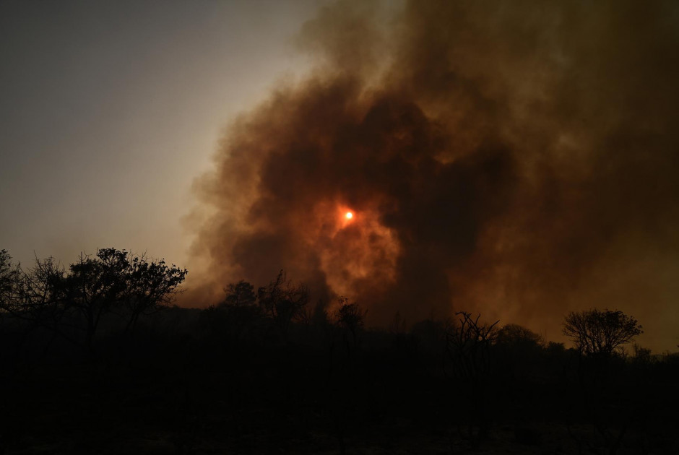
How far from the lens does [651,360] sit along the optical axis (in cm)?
5250

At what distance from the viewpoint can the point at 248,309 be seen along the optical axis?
65.6 m

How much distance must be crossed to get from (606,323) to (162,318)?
3347 inches

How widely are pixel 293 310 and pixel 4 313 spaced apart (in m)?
38.1

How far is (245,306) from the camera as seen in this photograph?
68.6 meters

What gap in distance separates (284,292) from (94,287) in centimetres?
3037

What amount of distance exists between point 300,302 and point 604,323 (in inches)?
1982

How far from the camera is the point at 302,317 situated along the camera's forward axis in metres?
74.1

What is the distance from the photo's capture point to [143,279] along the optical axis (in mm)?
35875

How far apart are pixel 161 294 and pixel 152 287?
1.16 m

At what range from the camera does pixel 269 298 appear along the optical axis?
64750mm

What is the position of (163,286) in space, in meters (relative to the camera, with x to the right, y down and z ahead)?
(-19.48, 6.52, 36.84)

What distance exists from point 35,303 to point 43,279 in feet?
8.07

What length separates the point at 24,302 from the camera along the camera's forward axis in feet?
96.5

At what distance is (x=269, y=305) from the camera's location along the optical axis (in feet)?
210

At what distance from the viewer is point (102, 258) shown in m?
34.2

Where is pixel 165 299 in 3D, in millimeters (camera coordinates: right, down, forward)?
(-19484, 8028, 37156)

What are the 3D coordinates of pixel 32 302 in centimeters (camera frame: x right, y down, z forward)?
(-2687, 660, 2908)
